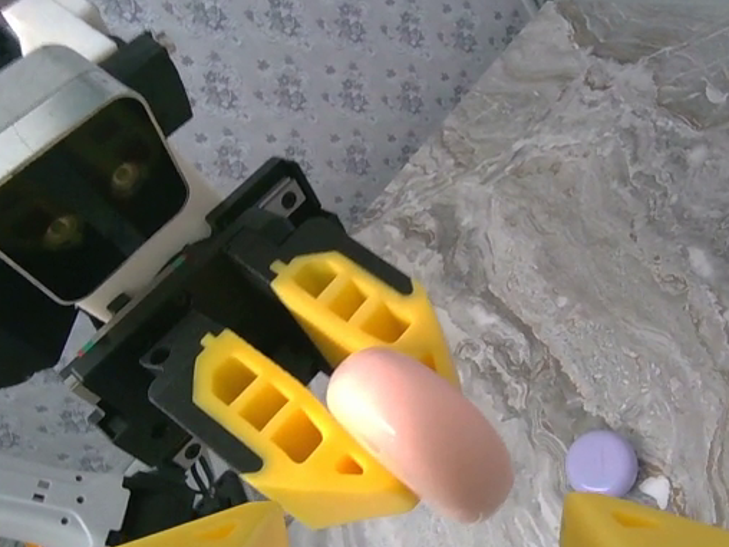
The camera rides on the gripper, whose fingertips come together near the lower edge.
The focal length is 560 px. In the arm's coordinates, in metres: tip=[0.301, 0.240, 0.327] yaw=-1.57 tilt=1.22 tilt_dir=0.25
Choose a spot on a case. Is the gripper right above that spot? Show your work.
Case: pixel (422, 431)
Spot straight below the gripper: below the picture
Gap right in the picture ≈ -0.002 m
Gap up in the picture ≈ 0.019 m
Picture right, in the arm's axes = (cos(yaw), sin(yaw)) = (cos(-1.57), sin(-1.57)) = (0.001, -1.000)
Picture up, in the arm's axes = (-sin(yaw), cos(yaw)) = (1.000, 0.001)
Move = gap right · picture right + gap up · picture up = -0.002 · (0.001, -1.000) + 0.019 · (1.000, 0.001) = (0.019, 0.002) m
Goal = tip + move = (0.301, 0.240) + (0.019, 0.002) = (0.320, 0.242) m
Distance to move = √(0.019² + 0.002²) = 0.019 m
Lined up (within 0.02 m)? 0.019 < 0.02, so yes
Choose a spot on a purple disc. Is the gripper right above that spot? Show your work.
Purple disc: pixel (601, 461)
Spot straight below the gripper: below the picture
Gap right in the picture ≈ -0.046 m
Gap up in the picture ≈ 0.131 m
Picture right, in the arm's axes = (cos(yaw), sin(yaw)) = (cos(-1.57), sin(-1.57)) = (0.001, -1.000)
Picture up, in the arm's axes = (-sin(yaw), cos(yaw)) = (1.000, 0.001)
Move = gap right · picture right + gap up · picture up = -0.046 · (0.001, -1.000) + 0.131 · (1.000, 0.001) = (0.131, 0.046) m
Goal = tip + move = (0.301, 0.240) + (0.131, 0.046) = (0.432, 0.286) m
Distance to move = √(0.131² + 0.046²) = 0.139 m
Lined up (within 0.02 m)? 0.139 ≥ 0.02, so no
